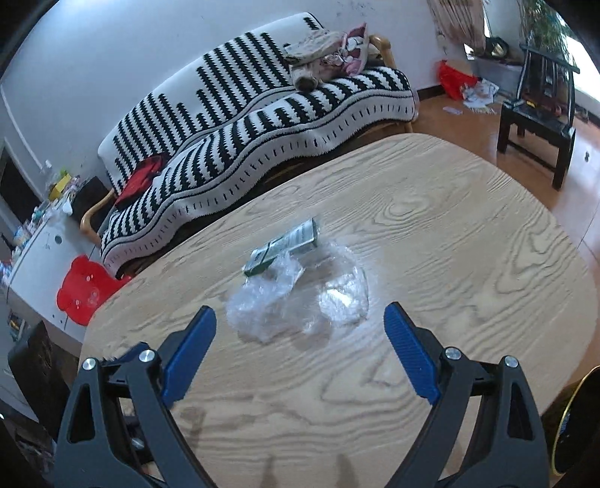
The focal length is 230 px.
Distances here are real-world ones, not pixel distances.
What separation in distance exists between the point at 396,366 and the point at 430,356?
0.142m

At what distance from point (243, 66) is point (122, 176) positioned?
0.977m

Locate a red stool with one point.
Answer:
(84,289)

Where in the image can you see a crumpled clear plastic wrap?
(300,296)

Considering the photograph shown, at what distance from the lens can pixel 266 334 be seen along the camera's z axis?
265mm

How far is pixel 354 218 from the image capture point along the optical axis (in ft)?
1.071

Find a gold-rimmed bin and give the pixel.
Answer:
(573, 424)

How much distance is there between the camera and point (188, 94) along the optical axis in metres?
0.959

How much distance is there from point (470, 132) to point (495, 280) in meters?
1.357

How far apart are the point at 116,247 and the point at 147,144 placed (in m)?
0.645

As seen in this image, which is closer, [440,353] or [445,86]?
[440,353]

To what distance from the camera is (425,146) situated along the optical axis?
36.4 cm

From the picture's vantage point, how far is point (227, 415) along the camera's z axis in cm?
21.0

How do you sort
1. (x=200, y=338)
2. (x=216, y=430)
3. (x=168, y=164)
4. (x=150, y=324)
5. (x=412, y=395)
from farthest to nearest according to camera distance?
(x=168, y=164)
(x=150, y=324)
(x=216, y=430)
(x=412, y=395)
(x=200, y=338)

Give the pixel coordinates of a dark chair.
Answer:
(540, 109)

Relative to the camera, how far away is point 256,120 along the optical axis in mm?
771

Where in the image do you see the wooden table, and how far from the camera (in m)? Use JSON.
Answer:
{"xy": [468, 233], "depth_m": 0.232}

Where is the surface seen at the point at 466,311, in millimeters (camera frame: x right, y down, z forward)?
(168, 66, 184)

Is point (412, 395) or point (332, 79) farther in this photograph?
point (332, 79)

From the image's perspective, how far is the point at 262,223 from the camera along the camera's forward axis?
0.405 metres

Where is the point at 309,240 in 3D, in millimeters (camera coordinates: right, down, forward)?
(10, -8, 268)

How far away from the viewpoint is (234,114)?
1.036 meters
